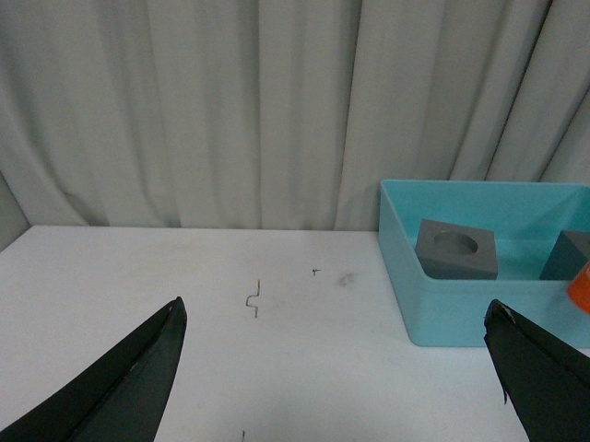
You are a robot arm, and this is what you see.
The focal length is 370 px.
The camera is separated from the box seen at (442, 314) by 37.3 cm.
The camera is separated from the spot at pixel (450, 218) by 57.2 cm.
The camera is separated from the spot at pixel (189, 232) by 60.3 cm.
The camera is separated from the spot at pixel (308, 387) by 36.6 cm.
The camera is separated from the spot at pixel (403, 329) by 43.3 cm.
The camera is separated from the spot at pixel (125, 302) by 46.5 cm.
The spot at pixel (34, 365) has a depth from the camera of 38.5 cm.
